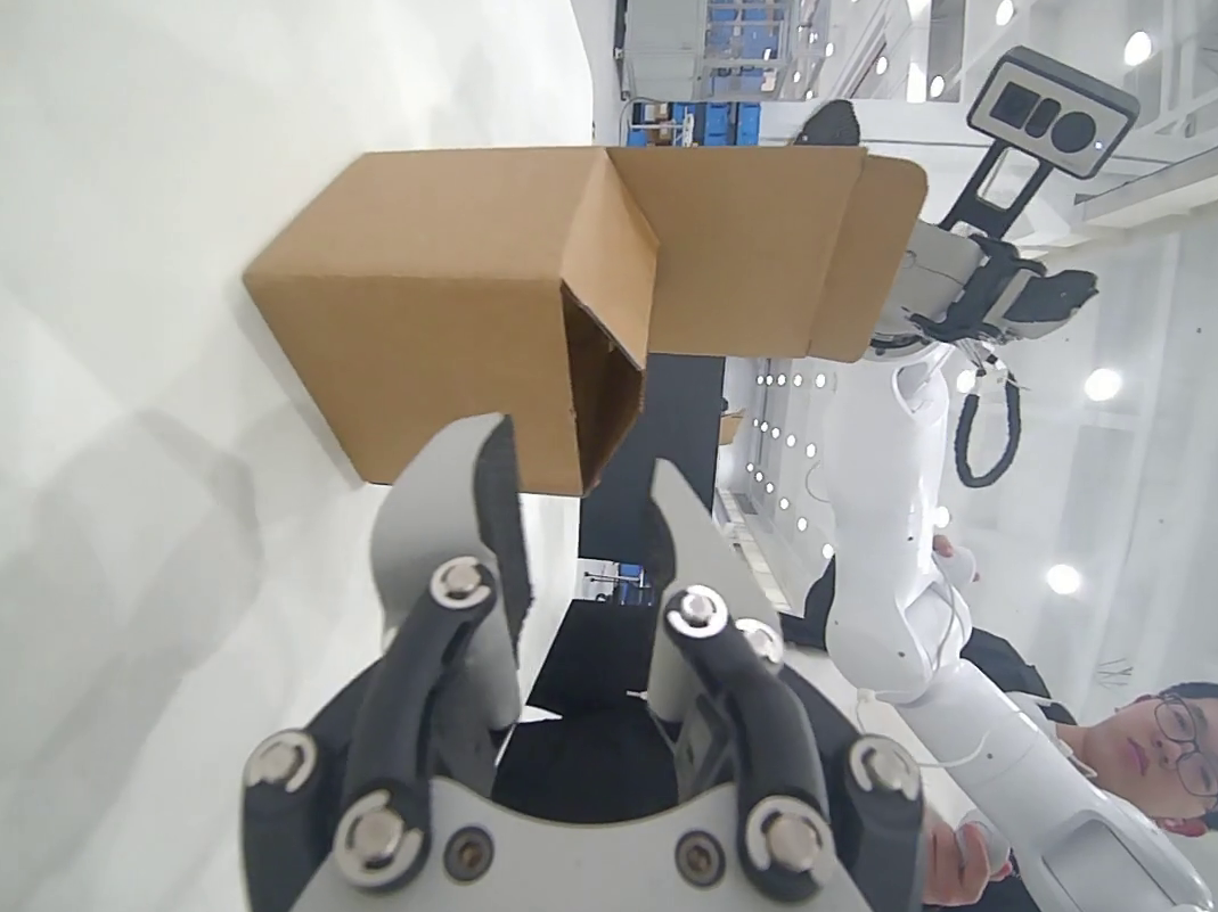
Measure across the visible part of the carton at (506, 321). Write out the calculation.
Physical span ≈ 19.5 cm
Edges: (267, 321), (875, 321)
Span in pixels = 875 - 267 = 608 px
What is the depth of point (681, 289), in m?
0.198
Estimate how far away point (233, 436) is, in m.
0.132
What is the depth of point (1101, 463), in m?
4.126
